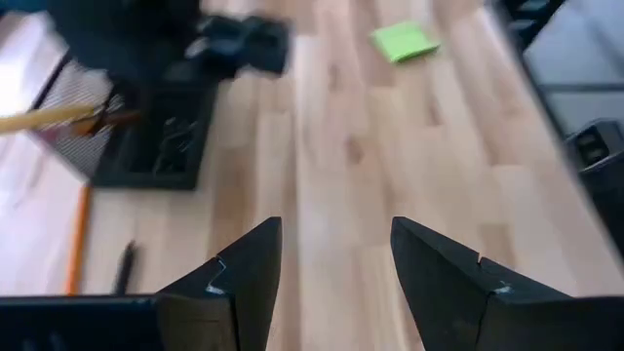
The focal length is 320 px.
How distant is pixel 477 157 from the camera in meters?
0.371

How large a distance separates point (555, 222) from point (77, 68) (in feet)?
1.630

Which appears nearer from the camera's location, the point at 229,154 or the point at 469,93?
the point at 229,154

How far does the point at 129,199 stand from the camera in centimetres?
32.2

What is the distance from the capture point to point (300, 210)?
0.327 metres

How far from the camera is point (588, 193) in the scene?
13.92 inches

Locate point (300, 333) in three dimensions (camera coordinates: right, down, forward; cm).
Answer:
(-1.1, 13.4, 27.1)

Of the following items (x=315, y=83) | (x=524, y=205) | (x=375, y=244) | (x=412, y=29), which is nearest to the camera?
(x=375, y=244)

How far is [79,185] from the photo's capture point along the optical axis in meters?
0.325

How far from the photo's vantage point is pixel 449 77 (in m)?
0.434

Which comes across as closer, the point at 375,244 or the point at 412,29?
the point at 375,244

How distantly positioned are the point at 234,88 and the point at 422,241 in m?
0.369

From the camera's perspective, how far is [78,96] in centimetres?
27.8

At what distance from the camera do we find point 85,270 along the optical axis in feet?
0.936

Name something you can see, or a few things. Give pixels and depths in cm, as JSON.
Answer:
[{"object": "black pen", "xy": [124, 265], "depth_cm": 28.7}]

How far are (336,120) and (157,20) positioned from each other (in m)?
0.231

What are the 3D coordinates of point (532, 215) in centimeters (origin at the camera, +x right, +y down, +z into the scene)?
(23.6, 4.1, 33.7)

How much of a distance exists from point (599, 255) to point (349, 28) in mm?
417
